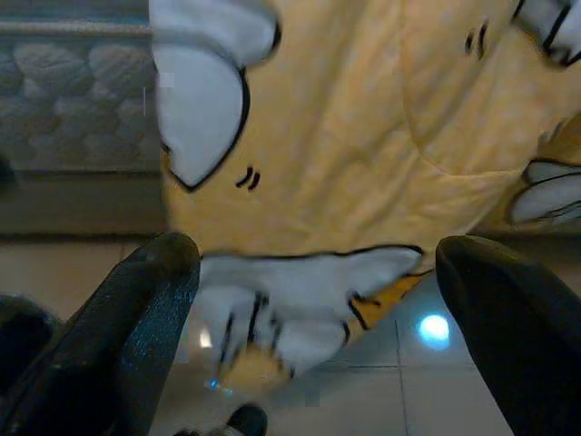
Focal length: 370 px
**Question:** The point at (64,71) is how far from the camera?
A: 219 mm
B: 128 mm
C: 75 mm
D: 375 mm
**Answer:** D: 375 mm

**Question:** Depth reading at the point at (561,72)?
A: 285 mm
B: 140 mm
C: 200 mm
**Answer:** A: 285 mm

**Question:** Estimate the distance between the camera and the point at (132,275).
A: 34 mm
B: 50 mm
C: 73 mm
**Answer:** C: 73 mm

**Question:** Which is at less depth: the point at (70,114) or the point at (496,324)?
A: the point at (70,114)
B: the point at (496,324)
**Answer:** B: the point at (496,324)

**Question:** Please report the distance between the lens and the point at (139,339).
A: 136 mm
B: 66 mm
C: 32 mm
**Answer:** B: 66 mm

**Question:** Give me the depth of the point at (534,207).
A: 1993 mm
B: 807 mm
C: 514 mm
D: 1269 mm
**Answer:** C: 514 mm

